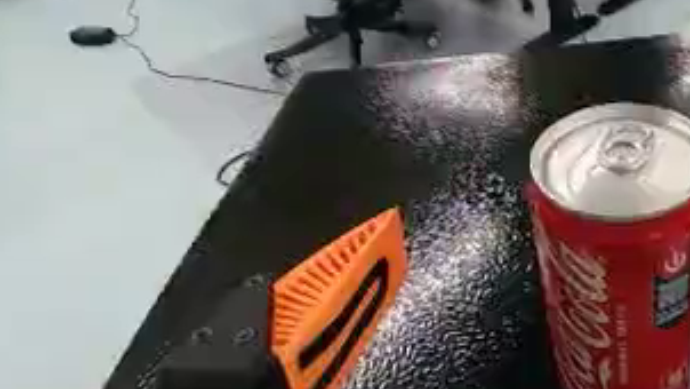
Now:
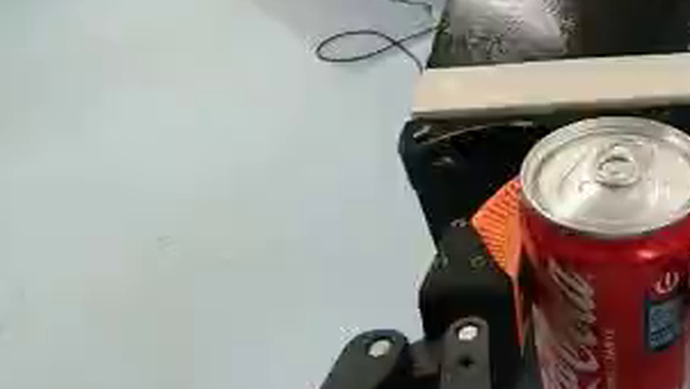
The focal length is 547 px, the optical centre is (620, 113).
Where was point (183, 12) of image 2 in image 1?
[72, 133]
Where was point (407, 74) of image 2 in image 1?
hidden
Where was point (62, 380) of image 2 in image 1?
out of view
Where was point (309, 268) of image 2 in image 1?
out of view
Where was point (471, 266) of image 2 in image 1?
moved
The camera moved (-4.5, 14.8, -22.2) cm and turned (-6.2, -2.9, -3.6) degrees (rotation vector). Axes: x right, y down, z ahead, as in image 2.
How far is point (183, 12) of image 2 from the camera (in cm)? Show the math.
Same point in image 1: (72, 133)
Lens distortion: too large to triangulate
Depth ≈ 209.1 cm
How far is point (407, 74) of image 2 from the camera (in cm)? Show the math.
Same point in image 1: hidden, so can't triangulate
Depth ≈ 177.2 cm
